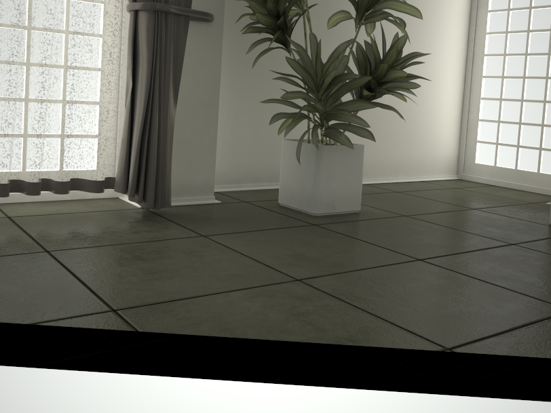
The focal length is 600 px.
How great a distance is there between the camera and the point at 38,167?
2518mm

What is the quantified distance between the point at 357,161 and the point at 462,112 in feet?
6.74

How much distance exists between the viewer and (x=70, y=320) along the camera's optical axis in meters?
1.52

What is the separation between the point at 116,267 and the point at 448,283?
3.58 ft

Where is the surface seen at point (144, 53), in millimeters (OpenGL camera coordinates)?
(-555, 645, -2481)

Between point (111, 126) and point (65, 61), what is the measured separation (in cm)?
38

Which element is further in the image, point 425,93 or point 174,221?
point 425,93

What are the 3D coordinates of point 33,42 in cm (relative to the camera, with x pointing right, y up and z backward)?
(-103, 69, -247)

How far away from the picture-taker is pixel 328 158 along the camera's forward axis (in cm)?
297

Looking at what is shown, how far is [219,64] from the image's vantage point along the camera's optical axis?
3.05 metres

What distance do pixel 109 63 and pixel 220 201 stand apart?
956 mm

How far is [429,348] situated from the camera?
1504 mm

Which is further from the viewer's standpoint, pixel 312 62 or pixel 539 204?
pixel 539 204

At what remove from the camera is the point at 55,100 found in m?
2.59

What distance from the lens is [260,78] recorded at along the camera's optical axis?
358cm

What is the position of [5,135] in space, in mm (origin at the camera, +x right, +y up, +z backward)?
(-1100, 288, -2413)

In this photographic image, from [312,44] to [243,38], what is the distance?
0.77 metres

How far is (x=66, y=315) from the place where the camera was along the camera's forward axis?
1553 mm

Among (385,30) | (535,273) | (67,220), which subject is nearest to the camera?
(535,273)

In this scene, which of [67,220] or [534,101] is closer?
[67,220]

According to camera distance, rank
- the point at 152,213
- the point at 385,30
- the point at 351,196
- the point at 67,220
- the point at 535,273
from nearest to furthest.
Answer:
1. the point at 535,273
2. the point at 67,220
3. the point at 152,213
4. the point at 351,196
5. the point at 385,30

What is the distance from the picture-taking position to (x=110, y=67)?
2610 millimetres

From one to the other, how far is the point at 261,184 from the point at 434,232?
1261 mm
